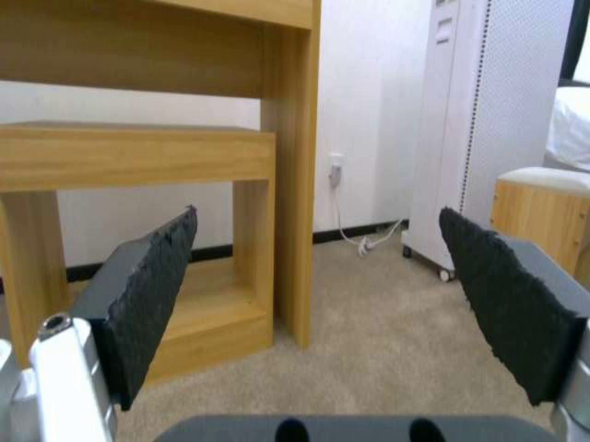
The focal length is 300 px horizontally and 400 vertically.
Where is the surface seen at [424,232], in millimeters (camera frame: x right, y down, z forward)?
(648, 41, 1486)

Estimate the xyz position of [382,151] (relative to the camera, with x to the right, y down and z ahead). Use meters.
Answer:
(0.550, -0.332, 1.877)

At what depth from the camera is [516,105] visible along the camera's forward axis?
1266 mm

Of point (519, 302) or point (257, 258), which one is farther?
point (257, 258)

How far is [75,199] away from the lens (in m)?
1.16

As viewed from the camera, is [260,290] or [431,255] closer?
[260,290]

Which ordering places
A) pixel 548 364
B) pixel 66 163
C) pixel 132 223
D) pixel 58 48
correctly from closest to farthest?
pixel 548 364, pixel 66 163, pixel 58 48, pixel 132 223

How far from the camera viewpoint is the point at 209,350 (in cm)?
83.6

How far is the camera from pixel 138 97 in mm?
1228

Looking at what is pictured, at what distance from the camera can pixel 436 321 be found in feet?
3.64

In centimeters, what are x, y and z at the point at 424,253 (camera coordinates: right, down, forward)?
(65.4, 12.1, 150.8)

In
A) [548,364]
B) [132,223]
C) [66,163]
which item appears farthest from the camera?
[132,223]

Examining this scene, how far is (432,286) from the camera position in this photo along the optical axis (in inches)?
53.74

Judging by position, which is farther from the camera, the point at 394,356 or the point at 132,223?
the point at 132,223

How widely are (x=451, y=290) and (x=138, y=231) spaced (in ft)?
4.57

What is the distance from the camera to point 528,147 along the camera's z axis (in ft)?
4.45

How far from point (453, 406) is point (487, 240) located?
84.1 cm

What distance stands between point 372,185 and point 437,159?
1.842ft

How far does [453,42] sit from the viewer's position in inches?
48.49

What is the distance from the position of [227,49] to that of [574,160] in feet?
7.19

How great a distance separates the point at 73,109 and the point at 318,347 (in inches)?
44.52

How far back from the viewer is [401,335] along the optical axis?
1030mm

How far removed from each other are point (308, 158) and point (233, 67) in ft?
1.31
